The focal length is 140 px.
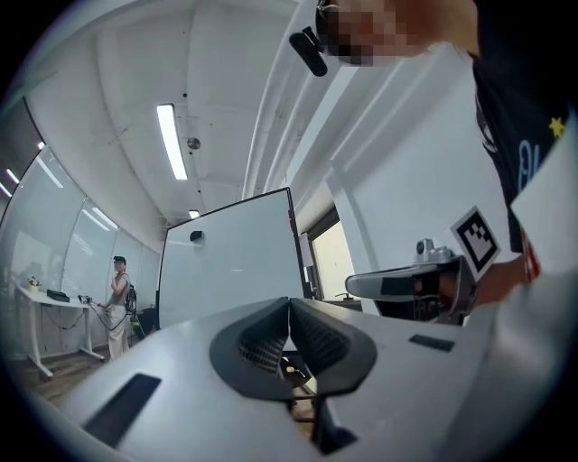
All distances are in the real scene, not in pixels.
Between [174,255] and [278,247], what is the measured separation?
91.6 cm

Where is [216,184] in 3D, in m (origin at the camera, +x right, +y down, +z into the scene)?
(-1.642, -1.042, 2.797)

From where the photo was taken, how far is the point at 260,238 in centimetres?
76.5

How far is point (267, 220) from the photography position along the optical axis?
0.795 metres

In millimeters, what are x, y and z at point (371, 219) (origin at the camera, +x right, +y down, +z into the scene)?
(422, -54, 630)

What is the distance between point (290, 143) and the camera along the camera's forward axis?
2.791 feet

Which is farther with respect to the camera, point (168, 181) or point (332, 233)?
point (168, 181)

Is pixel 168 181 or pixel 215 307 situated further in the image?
pixel 168 181

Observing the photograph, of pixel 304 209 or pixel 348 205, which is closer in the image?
pixel 348 205

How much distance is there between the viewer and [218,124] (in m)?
1.680

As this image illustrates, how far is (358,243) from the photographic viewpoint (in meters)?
0.660

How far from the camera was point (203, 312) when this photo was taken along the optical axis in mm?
685

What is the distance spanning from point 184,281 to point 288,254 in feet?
2.596

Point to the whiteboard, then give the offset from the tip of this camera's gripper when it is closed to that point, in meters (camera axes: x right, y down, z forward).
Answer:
(231, 262), offset (-0.345, 0.136, 0.649)

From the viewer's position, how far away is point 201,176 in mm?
2515

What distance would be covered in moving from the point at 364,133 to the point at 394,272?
875mm

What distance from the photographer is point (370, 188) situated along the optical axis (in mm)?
633

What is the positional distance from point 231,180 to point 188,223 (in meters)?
2.079
